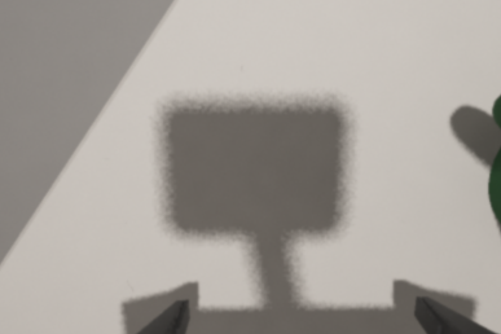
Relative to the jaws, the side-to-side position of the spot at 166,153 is 58 millimeters left.
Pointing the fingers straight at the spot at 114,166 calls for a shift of 81 millimeters left and 50 millimeters up.
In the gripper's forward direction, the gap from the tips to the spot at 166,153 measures 33 millimeters.
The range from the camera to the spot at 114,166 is 174 millimeters.
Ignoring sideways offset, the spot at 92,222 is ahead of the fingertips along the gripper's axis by 34 millimeters.
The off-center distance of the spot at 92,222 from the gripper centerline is 95 millimeters left.
